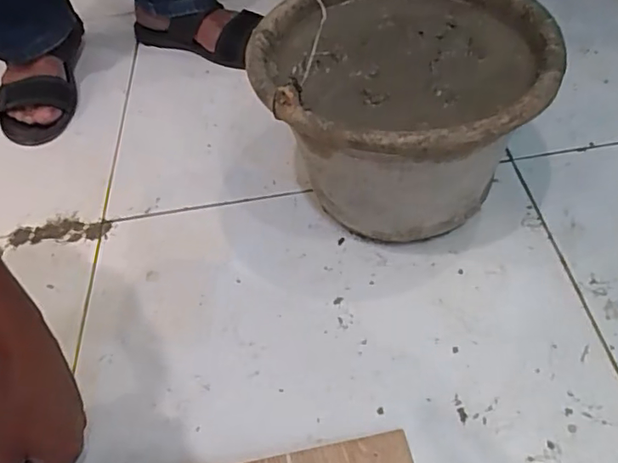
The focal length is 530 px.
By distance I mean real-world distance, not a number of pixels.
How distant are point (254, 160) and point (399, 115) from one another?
24.8 centimetres

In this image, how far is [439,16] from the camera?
1.768 feet

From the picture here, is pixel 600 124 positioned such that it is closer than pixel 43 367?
No

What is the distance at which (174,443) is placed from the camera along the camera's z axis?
1.561ft

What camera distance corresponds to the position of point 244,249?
0.589 meters

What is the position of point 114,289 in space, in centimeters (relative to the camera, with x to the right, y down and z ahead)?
(-20.8, 6.1, 58.1)

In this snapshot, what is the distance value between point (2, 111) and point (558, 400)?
2.547ft

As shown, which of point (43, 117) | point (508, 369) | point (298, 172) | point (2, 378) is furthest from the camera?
point (43, 117)

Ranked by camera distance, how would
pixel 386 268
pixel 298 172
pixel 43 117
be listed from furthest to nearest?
pixel 43 117
pixel 298 172
pixel 386 268

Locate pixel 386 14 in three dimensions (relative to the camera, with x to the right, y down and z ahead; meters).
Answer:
(0.083, -0.232, 0.561)

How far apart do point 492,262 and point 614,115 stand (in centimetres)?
29.5

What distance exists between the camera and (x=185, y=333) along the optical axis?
1.762 feet

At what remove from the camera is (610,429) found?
17.14 inches

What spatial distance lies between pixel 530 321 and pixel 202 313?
32.1cm

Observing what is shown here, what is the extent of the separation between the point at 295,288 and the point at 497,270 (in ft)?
0.679

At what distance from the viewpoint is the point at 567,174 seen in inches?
24.18

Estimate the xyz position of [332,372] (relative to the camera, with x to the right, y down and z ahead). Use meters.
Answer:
(0.022, 0.129, 0.493)

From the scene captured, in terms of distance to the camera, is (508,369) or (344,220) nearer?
(508,369)

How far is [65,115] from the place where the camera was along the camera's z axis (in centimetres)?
76.6

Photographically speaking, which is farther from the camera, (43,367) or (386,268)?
(386,268)

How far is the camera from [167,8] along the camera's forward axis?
0.798 meters

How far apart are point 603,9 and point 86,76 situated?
823 millimetres

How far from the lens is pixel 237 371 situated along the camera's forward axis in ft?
1.658
